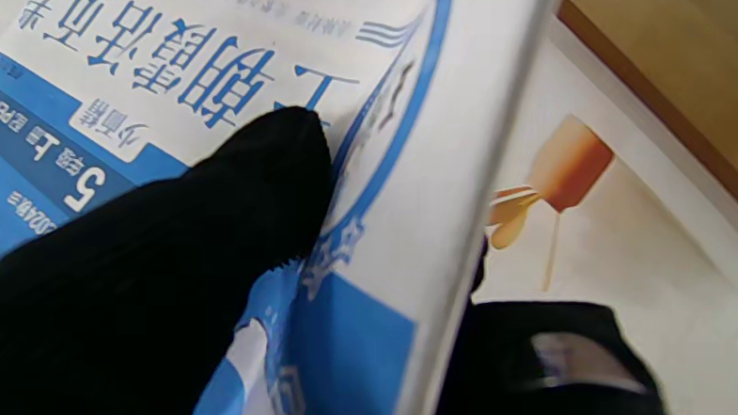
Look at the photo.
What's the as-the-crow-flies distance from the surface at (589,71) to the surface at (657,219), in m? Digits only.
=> 0.175
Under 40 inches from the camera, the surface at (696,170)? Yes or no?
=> yes
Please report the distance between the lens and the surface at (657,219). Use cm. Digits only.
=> 59.5
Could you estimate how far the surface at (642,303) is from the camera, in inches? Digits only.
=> 23.0
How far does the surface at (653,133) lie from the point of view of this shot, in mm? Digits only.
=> 600
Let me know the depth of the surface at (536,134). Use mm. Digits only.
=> 575
